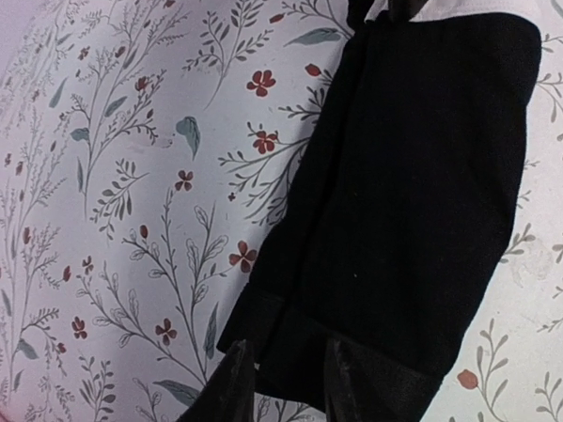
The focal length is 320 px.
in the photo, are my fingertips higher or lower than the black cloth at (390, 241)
Lower.
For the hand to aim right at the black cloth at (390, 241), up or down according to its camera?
Up.
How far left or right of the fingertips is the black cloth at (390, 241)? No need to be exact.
39 mm to the right.
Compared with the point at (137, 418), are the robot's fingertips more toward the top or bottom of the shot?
Top.
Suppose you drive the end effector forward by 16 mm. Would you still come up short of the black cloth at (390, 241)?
Yes.
